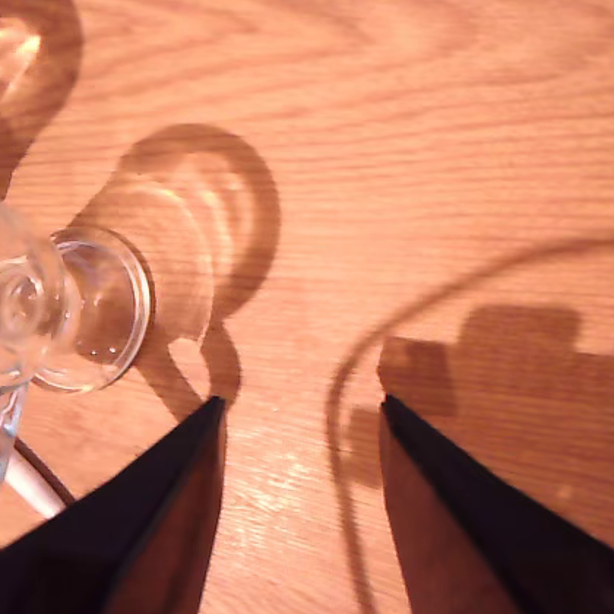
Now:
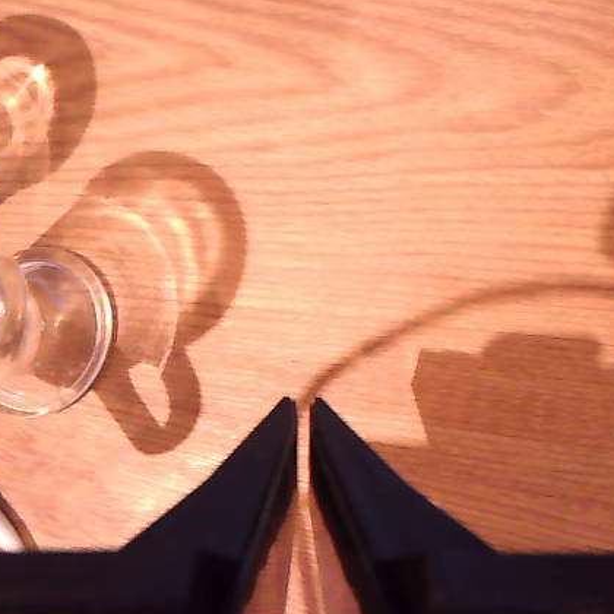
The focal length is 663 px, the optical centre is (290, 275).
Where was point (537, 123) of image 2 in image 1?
[580, 70]
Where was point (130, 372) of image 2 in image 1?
[170, 347]
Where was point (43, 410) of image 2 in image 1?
[86, 387]
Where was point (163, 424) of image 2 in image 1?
[204, 398]
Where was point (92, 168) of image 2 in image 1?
[123, 145]
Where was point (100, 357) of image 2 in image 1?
[139, 333]
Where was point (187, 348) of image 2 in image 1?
[225, 321]
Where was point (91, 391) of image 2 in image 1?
[132, 367]
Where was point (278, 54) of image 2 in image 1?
[305, 16]
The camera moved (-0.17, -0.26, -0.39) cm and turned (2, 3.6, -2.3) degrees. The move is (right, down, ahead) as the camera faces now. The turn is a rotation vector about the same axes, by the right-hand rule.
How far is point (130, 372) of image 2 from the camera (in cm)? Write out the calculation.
Match in image 1: (170, 347)
Lens distortion: small
Without the rotation = (170, 347) rotated by (-2, -3.6, 2.3) degrees = (122, 366)
Parallax in x = 122 - 130 = -8 px, too small to triangulate
Estimated depth ≈ 21.1 cm
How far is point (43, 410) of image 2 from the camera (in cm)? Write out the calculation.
Match in image 1: (86, 387)
Lens distortion: small
Without the rotation = (86, 387) rotated by (-2, -3.6, 2.3) degrees = (33, 404)
Parallax in x = 33 - 43 = -10 px
Pixels from centre = 33 - 290 = -257 px
Depth = (focal length * move right - pixels from centre * move ahead) / parallax = (663 * (-0.17) - (-257) * (-0.39)) / (-10) = (-112.71 - 100.23) / (-10) = -212.94 / (-10) = 21.3 cm
